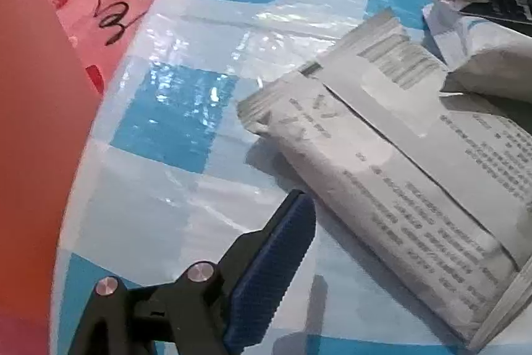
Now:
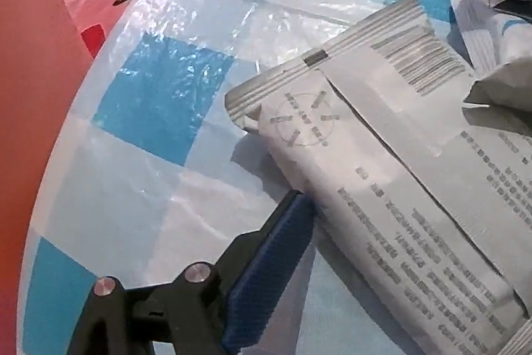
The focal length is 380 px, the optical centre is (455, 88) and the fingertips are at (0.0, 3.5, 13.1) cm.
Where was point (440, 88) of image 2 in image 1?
[419, 82]
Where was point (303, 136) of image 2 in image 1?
[308, 132]
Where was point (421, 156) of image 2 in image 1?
[410, 139]
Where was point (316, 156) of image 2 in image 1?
[321, 147]
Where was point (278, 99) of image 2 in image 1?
[284, 104]
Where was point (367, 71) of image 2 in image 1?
[357, 75]
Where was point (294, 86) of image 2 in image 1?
[296, 93]
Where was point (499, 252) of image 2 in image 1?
[485, 213]
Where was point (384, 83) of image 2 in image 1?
[372, 84]
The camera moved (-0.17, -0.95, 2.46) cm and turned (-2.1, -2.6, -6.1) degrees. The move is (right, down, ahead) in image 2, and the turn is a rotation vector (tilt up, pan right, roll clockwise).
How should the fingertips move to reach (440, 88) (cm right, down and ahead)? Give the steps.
Match in image 1: (419, 82)
Lens distortion: small
Without the rotation = (419, 82) rotated by (2.1, 2.6, 6.1) degrees = (438, 65)
Parallax in y = 65 - 88 = -23 px
Pixels from centre = 65 - 88 = -23 px
Depth = (focal length * move down - pixels from centre * move ahead) / parallax = (380 * (-0.95) - (-23) * 2.46) / (-23) = (-361 - (-56.58)) / (-23) = -304.42 / (-23) = 13.2 cm
Right of the camera = (x - centre x) * depth / focal length = (440 - 455) * 13.2 / 380 = -0.5 cm
Down from the camera = (y - centre y) * depth / focal length = (88 - 88) * 13.2 / 380 = 0.0 cm
From the fingertips = (right, down, depth) - fingertips = (-0.5, 0.0, 13.2) - (0.0, 3.5, 13.1) = (-0.5, -3.5, 0.1) cm
Would the fingertips close on that exact spot? no
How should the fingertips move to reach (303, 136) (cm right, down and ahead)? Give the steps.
Match in image 1: (308, 132)
Lens distortion: small
Without the rotation = (308, 132) rotated by (2.1, 2.6, 6.1) degrees = (325, 103)
Parallax in y = 103 - 136 = -33 px
Pixels from centre = 103 - 88 = 15 px
Depth = (focal length * move down - pixels from centre * move ahead) / parallax = (380 * (-0.95) - 15 * 2.46) / (-33) = (-361 - 36.9) / (-33) = -397.9 / (-33) = 12.1 cm
Right of the camera ≈ -5.2 cm
Down from the camera ≈ 1.7 cm
From the fingertips = (right, down, depth) - fingertips = (-5.2, 1.7, 12.1) - (0.0, 3.5, 13.1) = (-5.2, -1.8, -1.0) cm
Would the fingertips close on that exact spot? no
